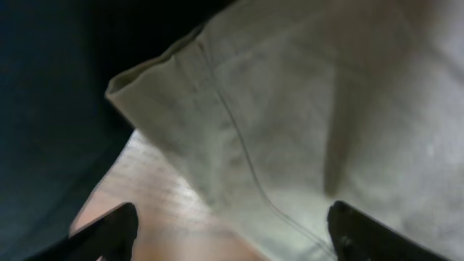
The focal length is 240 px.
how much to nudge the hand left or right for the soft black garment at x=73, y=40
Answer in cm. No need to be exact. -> Approximately 6 cm left.
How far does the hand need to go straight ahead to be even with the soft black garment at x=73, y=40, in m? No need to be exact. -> Approximately 0.02 m.
